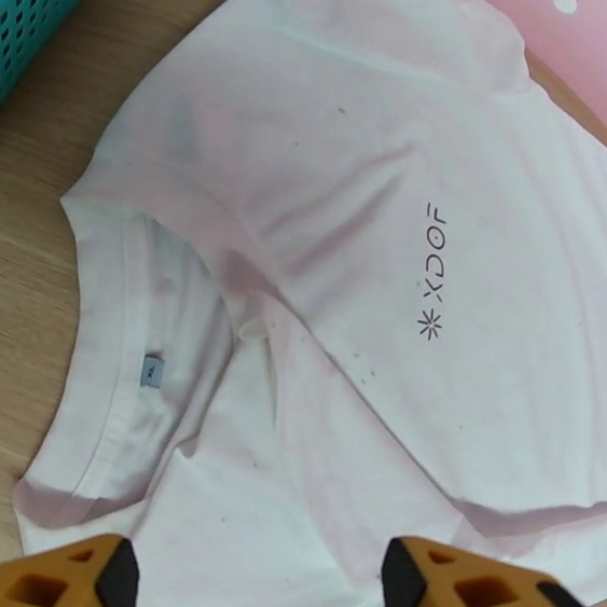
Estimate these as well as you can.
Q: The collar @ 99,356: nearer than 0.2 metres to the end effector's fingertips? Reply YES or NO.
A: YES
